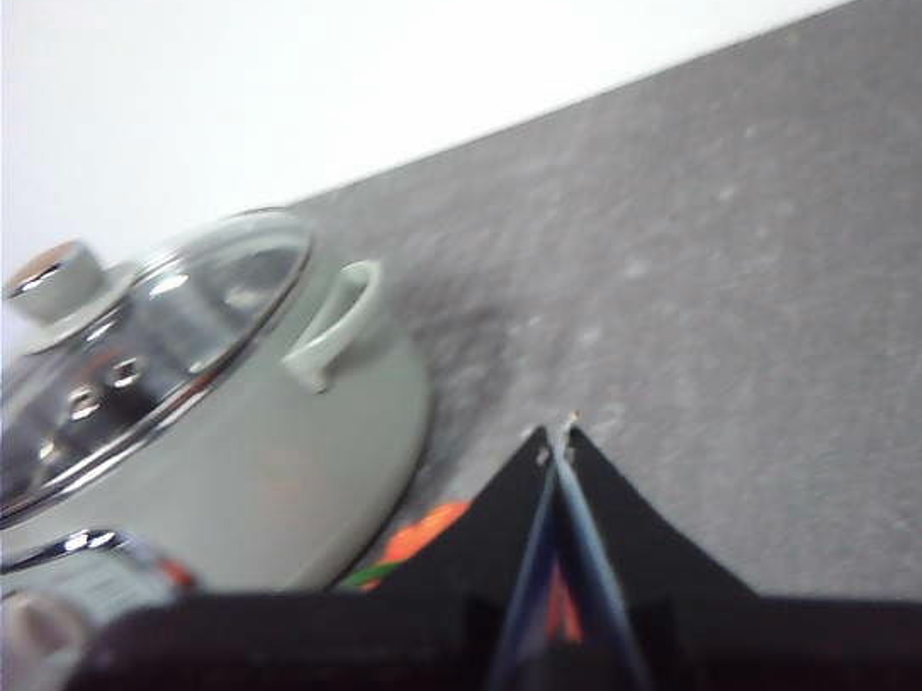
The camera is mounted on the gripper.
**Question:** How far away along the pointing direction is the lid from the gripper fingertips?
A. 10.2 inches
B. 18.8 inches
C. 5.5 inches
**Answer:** A

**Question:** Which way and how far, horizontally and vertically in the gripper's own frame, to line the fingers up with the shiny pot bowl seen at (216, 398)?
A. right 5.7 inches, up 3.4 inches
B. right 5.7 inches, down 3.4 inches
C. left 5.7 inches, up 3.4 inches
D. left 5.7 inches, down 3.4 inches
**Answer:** D

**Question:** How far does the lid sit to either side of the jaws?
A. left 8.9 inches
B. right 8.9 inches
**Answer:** A

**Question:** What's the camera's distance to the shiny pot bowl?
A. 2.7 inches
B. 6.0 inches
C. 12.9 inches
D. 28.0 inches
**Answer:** C

